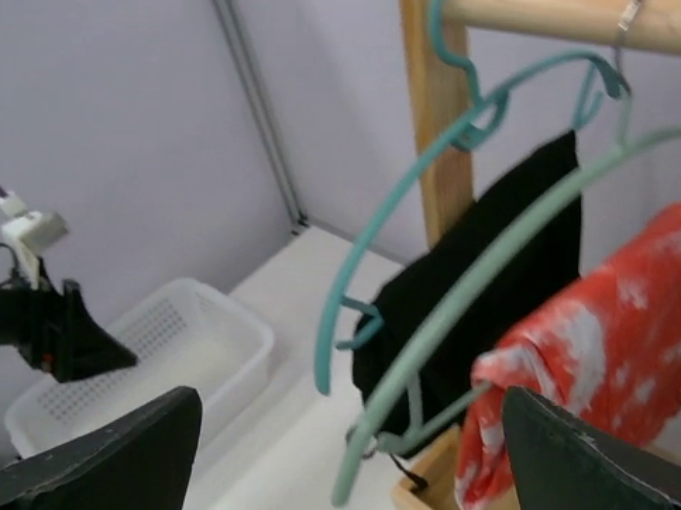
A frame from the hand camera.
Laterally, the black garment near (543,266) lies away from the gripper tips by 0.151 meters to the right.
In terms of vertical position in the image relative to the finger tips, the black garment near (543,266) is further up.
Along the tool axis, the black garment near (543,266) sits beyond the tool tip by 0.242 meters.
